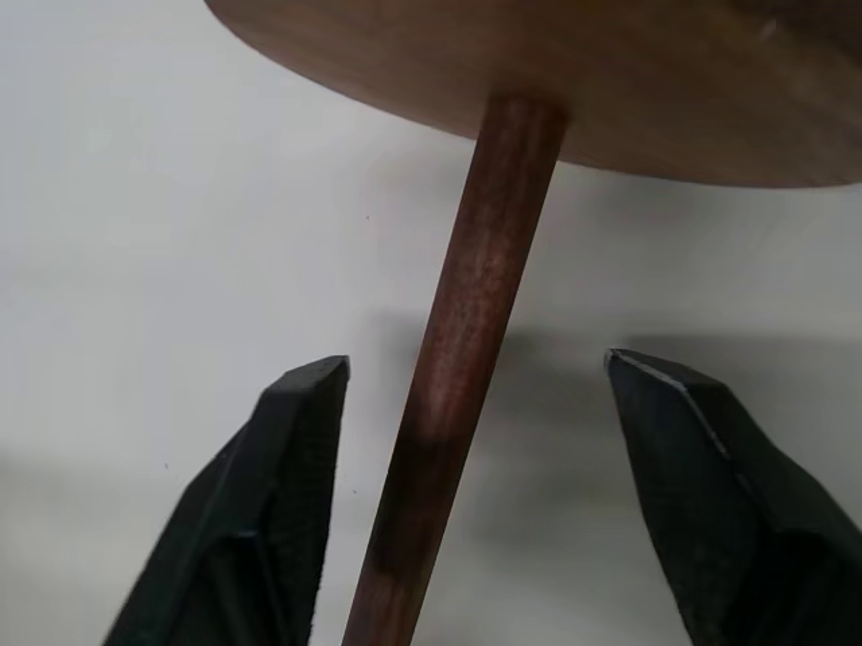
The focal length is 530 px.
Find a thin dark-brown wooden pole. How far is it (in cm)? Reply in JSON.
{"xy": [521, 133], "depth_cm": 7.9}
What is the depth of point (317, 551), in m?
0.077
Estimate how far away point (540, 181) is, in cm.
8.1
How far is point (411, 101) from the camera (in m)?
0.091
